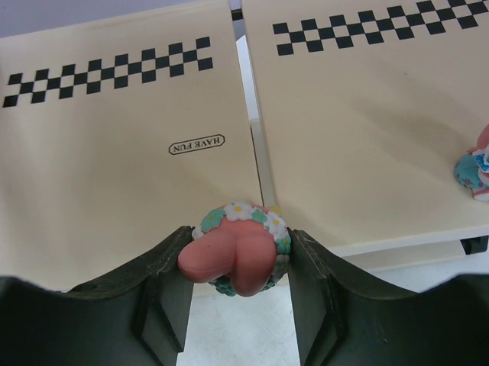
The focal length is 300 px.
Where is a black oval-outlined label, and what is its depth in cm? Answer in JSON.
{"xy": [196, 144], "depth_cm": 21.7}
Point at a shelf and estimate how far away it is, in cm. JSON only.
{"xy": [115, 214], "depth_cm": 20.1}
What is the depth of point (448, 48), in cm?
23.1
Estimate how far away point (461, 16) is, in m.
0.241
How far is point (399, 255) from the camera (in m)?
0.366
